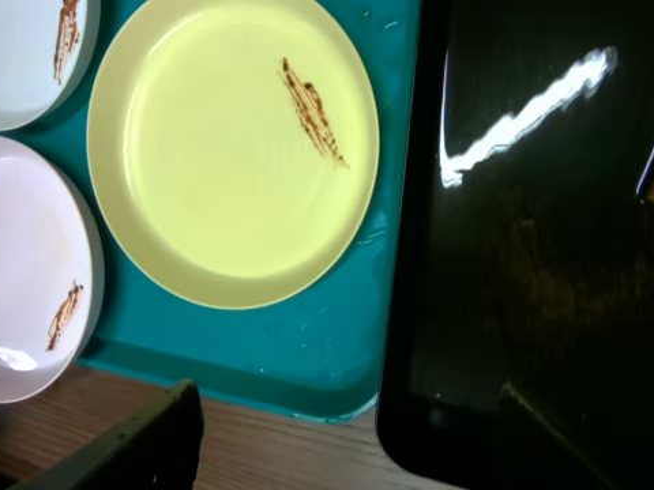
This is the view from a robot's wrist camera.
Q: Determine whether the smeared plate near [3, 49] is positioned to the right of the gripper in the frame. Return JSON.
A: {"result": false}
